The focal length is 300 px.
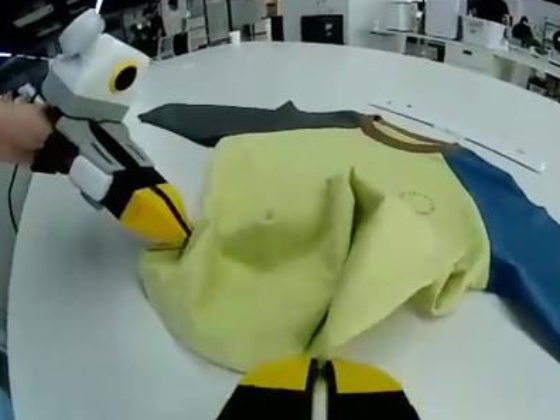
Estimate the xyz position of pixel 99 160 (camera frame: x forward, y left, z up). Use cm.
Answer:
(17.1, 12.1, 3.3)

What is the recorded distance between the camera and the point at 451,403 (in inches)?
4.33

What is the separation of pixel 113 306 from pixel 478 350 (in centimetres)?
24.2

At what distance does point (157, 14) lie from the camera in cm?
482.8

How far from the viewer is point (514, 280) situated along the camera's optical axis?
0.502 ft

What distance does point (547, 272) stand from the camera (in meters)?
0.154

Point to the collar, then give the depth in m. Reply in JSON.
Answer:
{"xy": [406, 136], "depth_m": 0.338}

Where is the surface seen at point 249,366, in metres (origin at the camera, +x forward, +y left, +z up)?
(0.139, 0.018, -0.081)

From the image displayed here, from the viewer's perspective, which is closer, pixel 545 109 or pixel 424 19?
pixel 545 109

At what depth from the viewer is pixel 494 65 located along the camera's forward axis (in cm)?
155.4

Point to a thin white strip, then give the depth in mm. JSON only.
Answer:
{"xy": [498, 144], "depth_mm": 320}

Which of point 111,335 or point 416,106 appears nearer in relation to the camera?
point 111,335

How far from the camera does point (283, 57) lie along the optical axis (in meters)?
0.924

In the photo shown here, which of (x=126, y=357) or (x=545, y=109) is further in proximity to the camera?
(x=545, y=109)

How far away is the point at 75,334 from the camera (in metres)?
0.165

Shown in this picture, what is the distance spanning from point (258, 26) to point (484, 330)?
616.6 cm

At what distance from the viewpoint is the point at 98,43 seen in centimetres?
16.2

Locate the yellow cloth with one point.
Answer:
(314, 238)

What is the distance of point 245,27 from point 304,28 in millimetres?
3400

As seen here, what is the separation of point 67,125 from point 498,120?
1.888 feet
